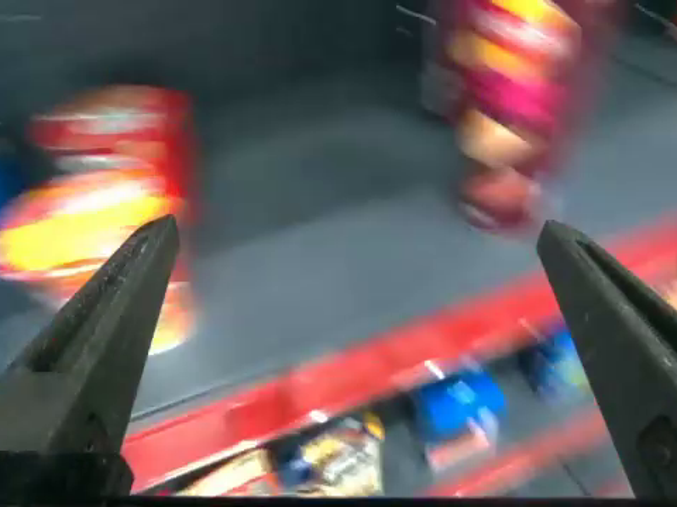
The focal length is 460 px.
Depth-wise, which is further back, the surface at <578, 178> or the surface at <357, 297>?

surface at <578, 178>

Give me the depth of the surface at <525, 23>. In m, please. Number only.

0.286

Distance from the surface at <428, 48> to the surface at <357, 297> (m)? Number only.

0.357

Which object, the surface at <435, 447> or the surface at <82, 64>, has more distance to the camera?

surface at <435, 447>

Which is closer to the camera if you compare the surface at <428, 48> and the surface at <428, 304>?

surface at <428, 304>

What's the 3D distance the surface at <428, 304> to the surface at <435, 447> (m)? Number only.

0.355

